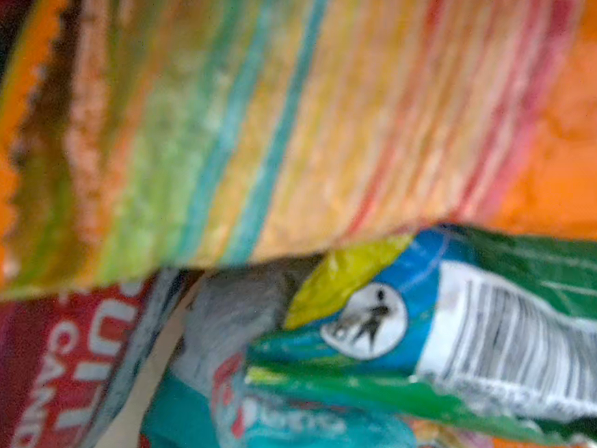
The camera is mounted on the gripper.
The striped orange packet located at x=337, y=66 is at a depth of 5.2 centimetres.
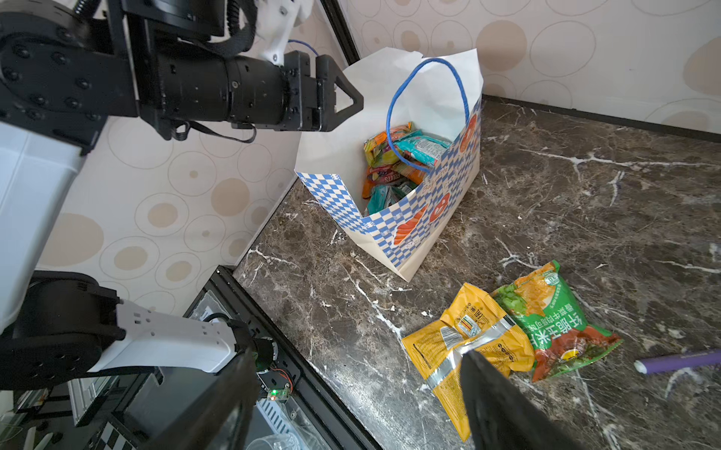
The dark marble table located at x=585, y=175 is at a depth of 47.2 centimetres.
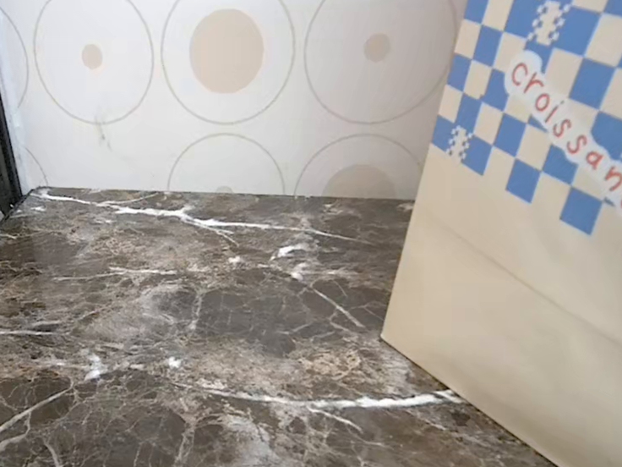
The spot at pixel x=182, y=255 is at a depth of 38.7 centimetres.
